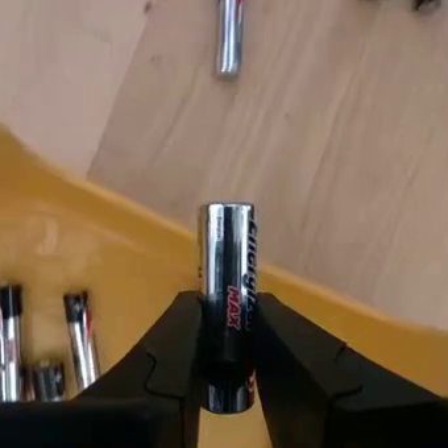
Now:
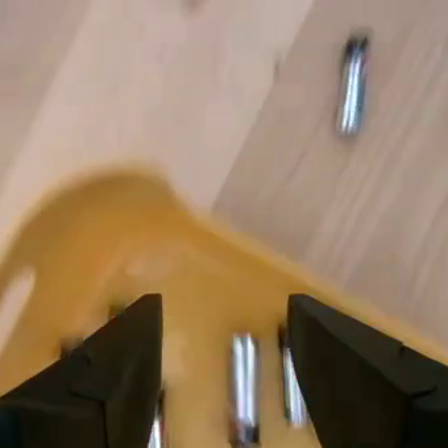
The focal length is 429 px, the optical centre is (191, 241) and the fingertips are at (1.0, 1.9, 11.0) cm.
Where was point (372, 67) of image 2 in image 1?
[248, 4]
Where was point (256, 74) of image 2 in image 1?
[126, 14]
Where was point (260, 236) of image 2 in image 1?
[145, 193]
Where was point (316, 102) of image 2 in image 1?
[193, 43]
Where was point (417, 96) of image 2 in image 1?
[295, 35]
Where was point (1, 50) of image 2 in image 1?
out of view
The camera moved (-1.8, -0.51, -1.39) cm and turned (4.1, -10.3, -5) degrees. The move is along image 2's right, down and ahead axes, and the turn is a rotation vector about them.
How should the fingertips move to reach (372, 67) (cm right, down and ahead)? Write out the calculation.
Match in image 1: (248, 4)
Lens distortion: small
Corrected for the turn = (248, 4) rotated by (-4.1, 10.3, 5) degrees = (345, 42)
Shift in x = 345 - 372 = -27 px
Pixels from centre = 345 - 191 = 154 px
Depth = (focal length * move right - pixels from centre * move ahead) / shift = (429 * (-1.8) - 154 * (-1.39)) / (-27) = (-772.2 - (-214.06)) / (-27) = -558.14 / (-27) = 20.7 cm
Right of the camera = (x - centre x) * depth / focal length = (372 - 191) * 20.7 / 429 = 8.7 cm
Down from the camera = (y - centre y) * depth / focal length = (67 - 241) * 20.7 / 429 = -8.4 cm
From the fingertips = (right, down, depth) - fingertips = (8.7, -8.4, 20.7) - (1.0, 1.9, 11.0) = (7.7, -10.3, 9.7) cm
Between the fingers? no
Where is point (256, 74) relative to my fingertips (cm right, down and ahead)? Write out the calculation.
Match in image 1: (126, 14)
Lens distortion: small
Corrected for the turn = (126, 14) rotated by (-4.1, 10.3, 5) degrees = (222, 52)
Shift in x = 222 - 256 = -34 px
Pixels from centre = 222 - 191 = 31 px
Depth = (focal length * move right - pixels from centre * move ahead) / shift = (429 * (-1.8) - 31 * (-1.39)) / (-34) = (-772.2 - (-43.09)) / (-34) = -729.11 / (-34) = 21.4 cm
Right of the camera = (x - centre x) * depth / focal length = (256 - 191) * 21.4 / 429 = 3.2 cm
Down from the camera = (y - centre y) * depth / focal length = (74 - 241) * 21.4 / 429 = -8.3 cm
From the fingertips = (right, down, depth) - fingertips = (3.2, -8.3, 21.4) - (1.0, 1.9, 11.0) = (2.2, -10.2, 10.4) cm
Between the fingers? no
